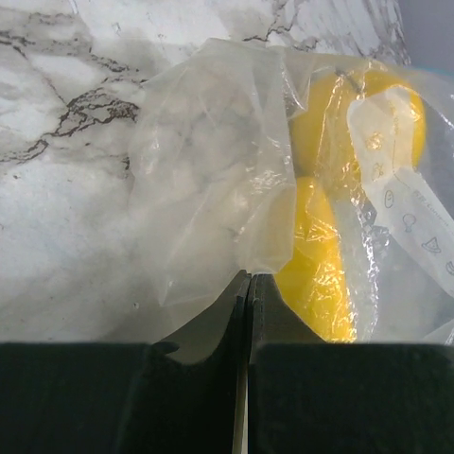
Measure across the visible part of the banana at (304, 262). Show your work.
Physical span ≈ 2.7 cm
Endpoints: (284, 267), (339, 256)
Span in pixels = sqrt((339 - 284)^2 + (267 - 256)^2) = 56 px
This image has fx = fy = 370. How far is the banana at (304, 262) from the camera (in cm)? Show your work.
Depth = focal length * physical span / span in pixels = 370 * 2.7 / 56 = 17.8 cm
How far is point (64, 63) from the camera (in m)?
0.12
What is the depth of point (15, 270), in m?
0.10
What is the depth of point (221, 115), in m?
0.18
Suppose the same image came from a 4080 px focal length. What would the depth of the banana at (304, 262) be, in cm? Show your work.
Depth = focal length * physical span / span in pixels = 4080 * 2.7 / 56 = 196.7 cm
